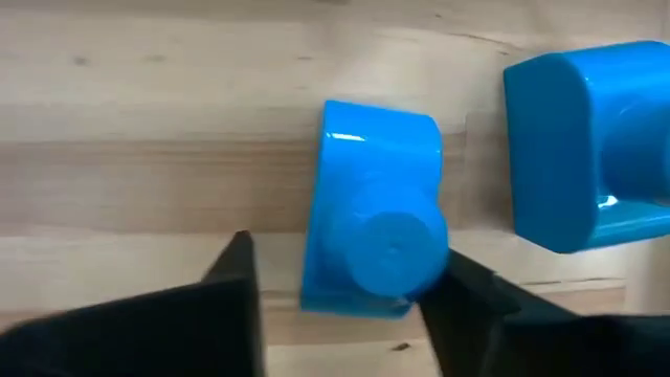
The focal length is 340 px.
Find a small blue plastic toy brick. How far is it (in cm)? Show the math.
Location: (587, 94)
Endpoints: (586, 50), (599, 246)
Size in the image = sqrt((599 - 586)^2 + (246 - 50)^2) = 196 px
Real size ≈ 5.7 cm
Distance = focal length * real size / size in the image = 340 * 5.7 / 196 = 9.9 cm
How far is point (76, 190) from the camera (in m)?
0.114
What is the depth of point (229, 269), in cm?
7.9
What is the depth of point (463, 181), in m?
0.128
